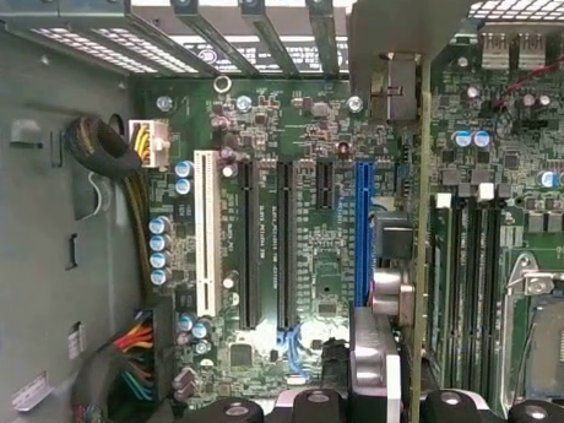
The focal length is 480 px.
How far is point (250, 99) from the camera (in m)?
0.252
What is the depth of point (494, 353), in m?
0.264
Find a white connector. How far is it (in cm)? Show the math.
Location: (156, 160)
Edge pixels: (149, 120), (149, 167)
Apparent size = 167 - 120 = 47 px
Real size ≈ 2.3 cm
Distance = focal length * real size / apparent size = 480 * 2.3 / 47 = 23.5 cm
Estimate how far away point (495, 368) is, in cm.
26.5
